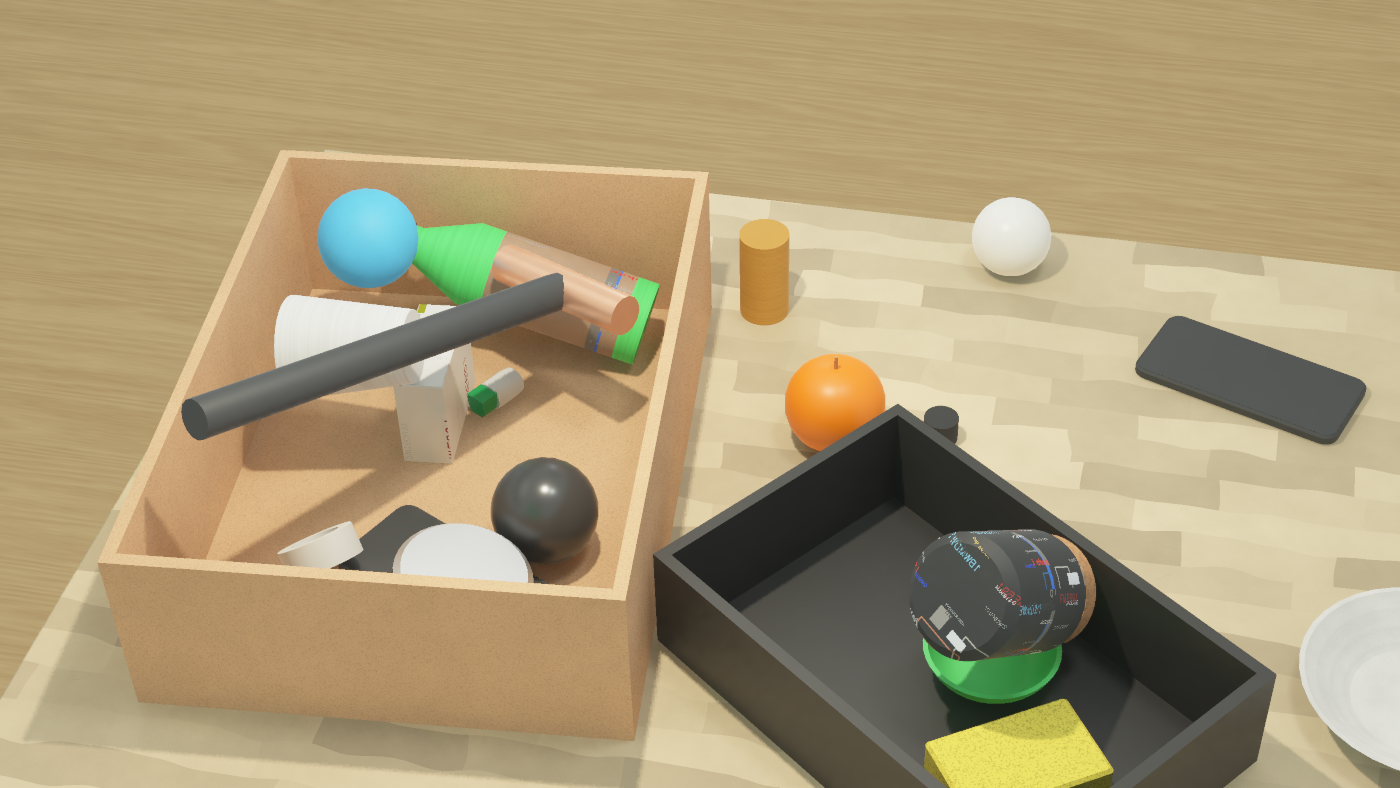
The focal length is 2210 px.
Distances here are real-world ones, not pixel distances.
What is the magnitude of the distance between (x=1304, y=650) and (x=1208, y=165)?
5.681 ft

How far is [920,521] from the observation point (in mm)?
1417

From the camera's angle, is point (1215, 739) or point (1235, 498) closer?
point (1215, 739)

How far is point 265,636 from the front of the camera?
1.27m

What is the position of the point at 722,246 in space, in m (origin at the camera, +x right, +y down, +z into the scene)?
(0.017, -0.110, 1.641)

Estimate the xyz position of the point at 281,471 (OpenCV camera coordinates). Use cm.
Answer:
(-27.8, 5.1, 146.5)

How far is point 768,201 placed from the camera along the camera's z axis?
1.68 meters

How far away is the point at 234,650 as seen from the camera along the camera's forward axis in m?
1.28

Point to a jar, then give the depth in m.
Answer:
(1000, 593), 1.215 m

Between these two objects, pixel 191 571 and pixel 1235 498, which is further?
pixel 1235 498

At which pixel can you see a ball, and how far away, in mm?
(367, 238), 1446 mm

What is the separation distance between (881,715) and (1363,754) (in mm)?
277

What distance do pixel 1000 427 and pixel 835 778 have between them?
1.093ft

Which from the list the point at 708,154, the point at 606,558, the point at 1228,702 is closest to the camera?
the point at 1228,702

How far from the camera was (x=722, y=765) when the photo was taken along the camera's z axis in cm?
127.6

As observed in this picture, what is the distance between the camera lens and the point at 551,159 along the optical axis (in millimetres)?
2983

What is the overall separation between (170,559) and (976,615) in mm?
452

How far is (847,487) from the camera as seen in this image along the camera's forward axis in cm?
139.1

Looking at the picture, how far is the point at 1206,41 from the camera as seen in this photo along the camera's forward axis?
316.4 cm
